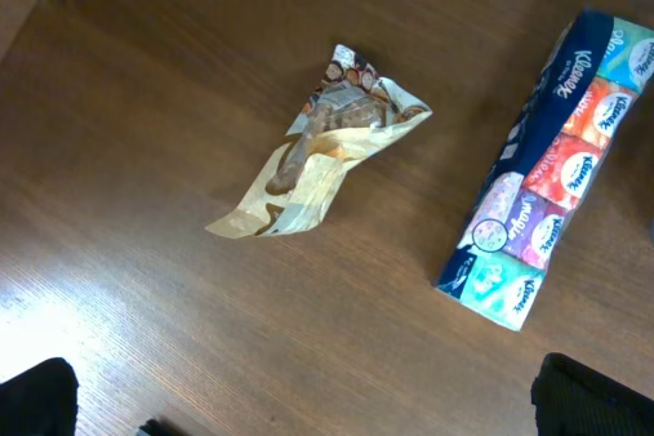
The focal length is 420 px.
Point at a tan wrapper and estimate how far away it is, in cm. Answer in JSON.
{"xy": [363, 111], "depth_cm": 35.3}
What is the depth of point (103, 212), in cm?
43.7
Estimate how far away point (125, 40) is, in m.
0.450
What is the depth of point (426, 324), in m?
0.392
